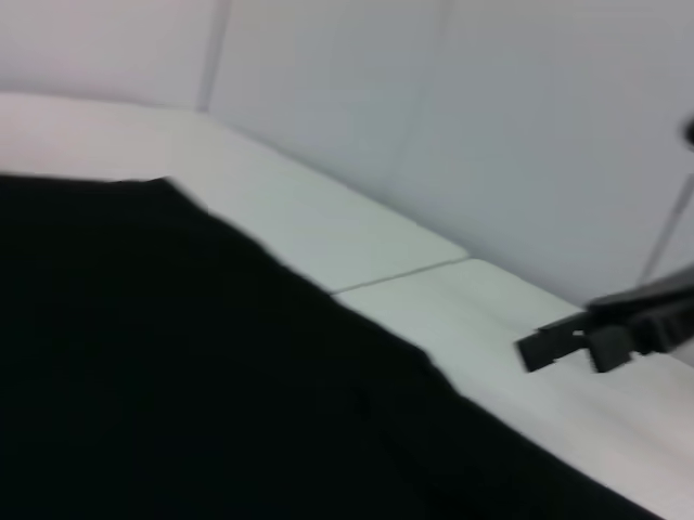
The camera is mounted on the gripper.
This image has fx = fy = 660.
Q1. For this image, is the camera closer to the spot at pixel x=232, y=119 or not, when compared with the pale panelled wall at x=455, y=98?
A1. No

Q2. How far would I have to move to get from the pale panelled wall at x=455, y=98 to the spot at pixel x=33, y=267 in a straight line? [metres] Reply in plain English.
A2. In the real scene, the pale panelled wall at x=455, y=98 and the spot at pixel x=33, y=267 are separated by 0.635 metres, point to point.

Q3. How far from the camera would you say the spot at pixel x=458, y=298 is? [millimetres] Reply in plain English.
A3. The range from the camera to the spot at pixel x=458, y=298 is 751 millimetres.

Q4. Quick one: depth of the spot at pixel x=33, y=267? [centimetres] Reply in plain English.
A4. In this image, the depth of the spot at pixel x=33, y=267 is roughly 50.6 centimetres.

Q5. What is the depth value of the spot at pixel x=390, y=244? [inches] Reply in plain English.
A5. Seen from the camera, the spot at pixel x=390, y=244 lies at a depth of 33.6 inches.

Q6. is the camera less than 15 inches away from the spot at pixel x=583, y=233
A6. No

